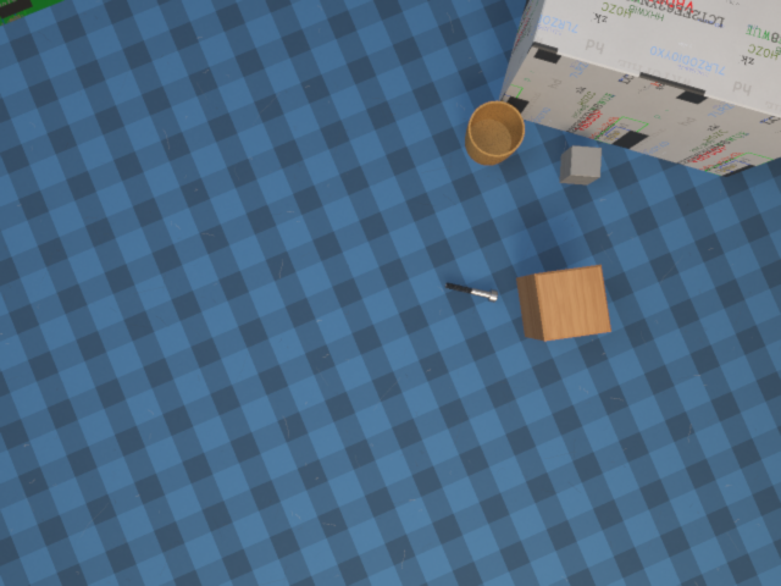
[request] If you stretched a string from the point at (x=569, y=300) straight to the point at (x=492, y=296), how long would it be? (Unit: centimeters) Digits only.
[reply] 5
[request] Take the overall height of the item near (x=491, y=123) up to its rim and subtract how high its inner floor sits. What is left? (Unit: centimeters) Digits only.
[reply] 2
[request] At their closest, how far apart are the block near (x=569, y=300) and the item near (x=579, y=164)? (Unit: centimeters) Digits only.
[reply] 6
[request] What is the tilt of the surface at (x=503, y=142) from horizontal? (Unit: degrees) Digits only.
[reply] 1
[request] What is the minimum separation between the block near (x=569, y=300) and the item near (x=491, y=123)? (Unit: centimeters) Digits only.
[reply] 8
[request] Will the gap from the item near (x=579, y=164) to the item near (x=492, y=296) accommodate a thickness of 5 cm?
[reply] yes
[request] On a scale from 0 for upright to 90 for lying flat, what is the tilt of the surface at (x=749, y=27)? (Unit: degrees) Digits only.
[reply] 90
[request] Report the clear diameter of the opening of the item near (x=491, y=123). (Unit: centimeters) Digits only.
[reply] 4
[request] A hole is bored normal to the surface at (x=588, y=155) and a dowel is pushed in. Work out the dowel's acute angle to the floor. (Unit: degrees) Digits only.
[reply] 90
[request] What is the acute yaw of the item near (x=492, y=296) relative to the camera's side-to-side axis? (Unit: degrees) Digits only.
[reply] 13
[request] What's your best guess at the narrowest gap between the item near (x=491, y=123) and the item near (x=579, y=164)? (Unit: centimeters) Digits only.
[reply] 4
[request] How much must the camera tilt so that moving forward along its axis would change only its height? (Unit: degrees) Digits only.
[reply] 2
